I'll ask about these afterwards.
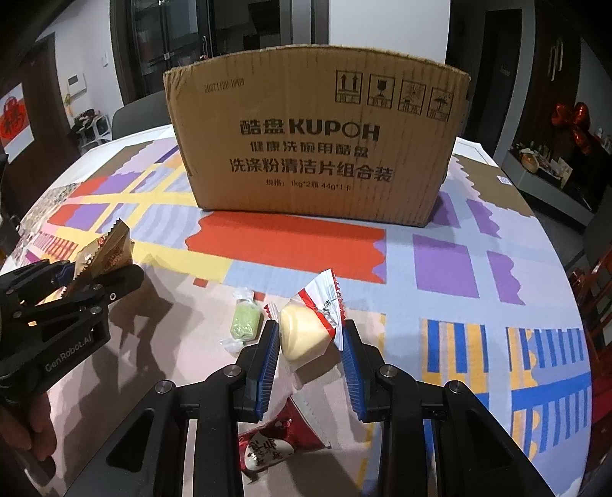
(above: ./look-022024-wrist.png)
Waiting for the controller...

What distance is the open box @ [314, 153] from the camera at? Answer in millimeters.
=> ~167mm.
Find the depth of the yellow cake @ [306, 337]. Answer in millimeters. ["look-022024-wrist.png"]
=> ~112mm.
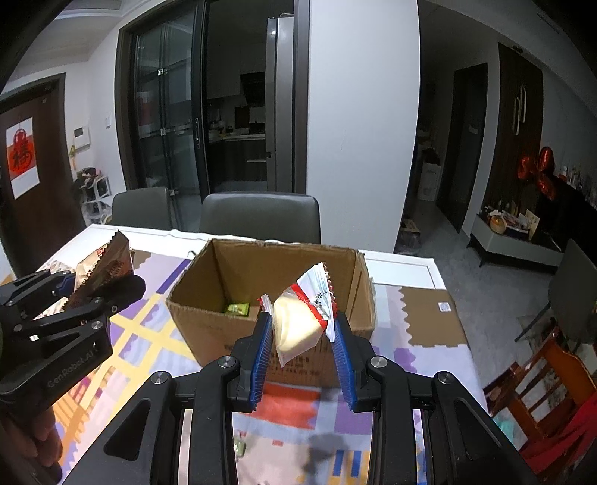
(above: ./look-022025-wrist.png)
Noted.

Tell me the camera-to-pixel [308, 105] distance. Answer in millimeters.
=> ~1043mm.
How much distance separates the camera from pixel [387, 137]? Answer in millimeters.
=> ~1066mm.
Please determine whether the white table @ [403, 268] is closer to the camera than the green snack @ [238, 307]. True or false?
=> False.
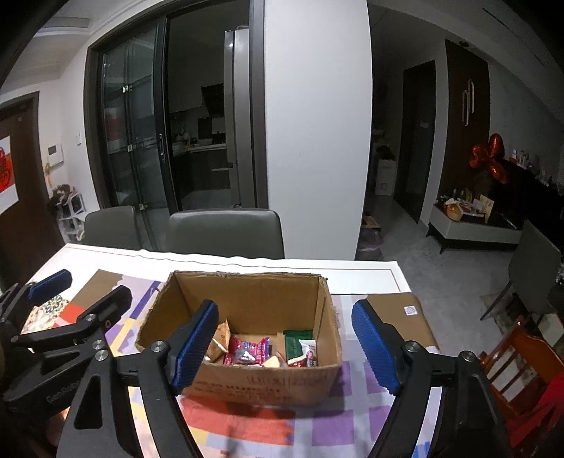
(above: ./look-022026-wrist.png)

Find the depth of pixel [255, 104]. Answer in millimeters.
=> ~1026mm.
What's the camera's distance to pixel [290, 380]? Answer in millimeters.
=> ~195mm.
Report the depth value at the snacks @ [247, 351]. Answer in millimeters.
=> ~325mm.
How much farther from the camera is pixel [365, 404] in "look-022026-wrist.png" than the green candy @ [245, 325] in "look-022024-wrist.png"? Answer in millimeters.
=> 108mm.
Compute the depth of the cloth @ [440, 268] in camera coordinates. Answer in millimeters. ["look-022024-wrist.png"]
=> ~184mm.
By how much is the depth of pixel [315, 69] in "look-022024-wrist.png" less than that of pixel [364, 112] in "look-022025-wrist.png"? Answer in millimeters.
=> 897mm.
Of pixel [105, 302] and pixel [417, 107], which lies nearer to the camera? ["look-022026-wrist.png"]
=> Pixel [105, 302].
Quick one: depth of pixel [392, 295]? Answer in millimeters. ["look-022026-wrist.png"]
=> ~465mm.
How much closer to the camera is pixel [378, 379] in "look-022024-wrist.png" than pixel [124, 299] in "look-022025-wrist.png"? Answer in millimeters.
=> 46mm.
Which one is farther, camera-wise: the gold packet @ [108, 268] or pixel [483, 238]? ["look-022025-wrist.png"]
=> Pixel [483, 238].
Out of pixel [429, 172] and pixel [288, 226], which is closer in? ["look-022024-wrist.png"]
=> Pixel [429, 172].
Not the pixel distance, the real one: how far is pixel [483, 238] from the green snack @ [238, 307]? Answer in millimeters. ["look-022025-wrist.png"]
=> ~2293mm.
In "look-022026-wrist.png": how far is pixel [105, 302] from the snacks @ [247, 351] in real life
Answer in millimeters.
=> ~270mm.
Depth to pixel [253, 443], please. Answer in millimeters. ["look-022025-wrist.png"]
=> ~224mm.
